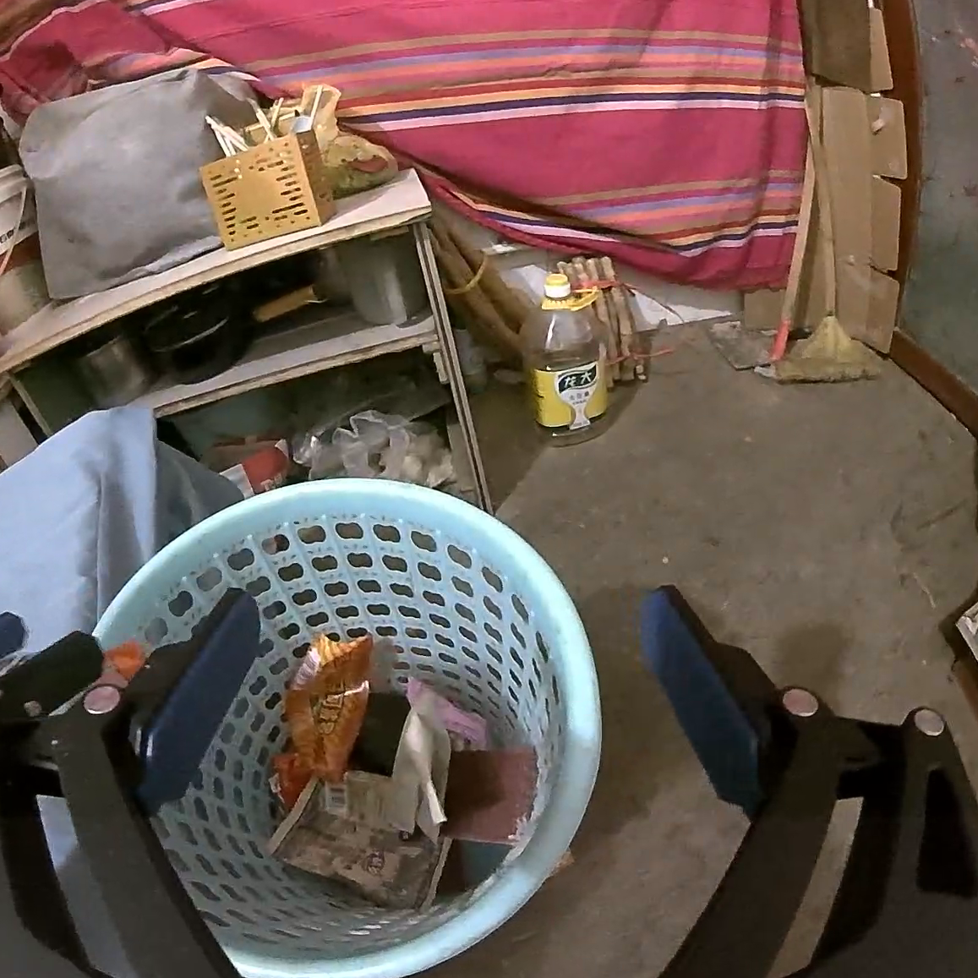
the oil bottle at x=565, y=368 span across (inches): 5.8
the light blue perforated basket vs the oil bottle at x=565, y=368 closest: light blue perforated basket
